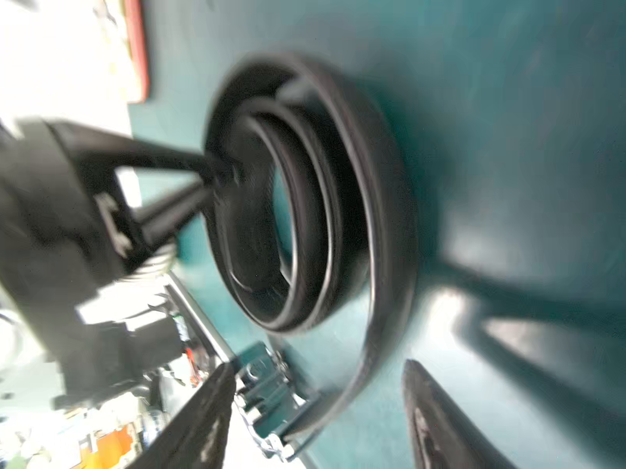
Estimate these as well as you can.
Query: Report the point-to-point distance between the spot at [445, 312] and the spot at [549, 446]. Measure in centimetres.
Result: about 5.0 centimeters
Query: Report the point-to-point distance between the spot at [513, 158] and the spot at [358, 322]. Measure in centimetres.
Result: about 10.0 centimeters
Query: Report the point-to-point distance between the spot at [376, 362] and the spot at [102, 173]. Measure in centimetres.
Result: about 13.3 centimeters
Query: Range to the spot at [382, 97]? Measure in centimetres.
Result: about 11.7 centimeters
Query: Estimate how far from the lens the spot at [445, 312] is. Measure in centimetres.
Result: about 11.3 centimeters
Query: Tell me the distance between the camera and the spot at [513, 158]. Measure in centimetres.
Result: about 8.8 centimeters
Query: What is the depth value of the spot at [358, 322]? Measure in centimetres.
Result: about 14.8 centimeters
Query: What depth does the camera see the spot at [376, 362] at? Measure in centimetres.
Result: about 10.6 centimeters
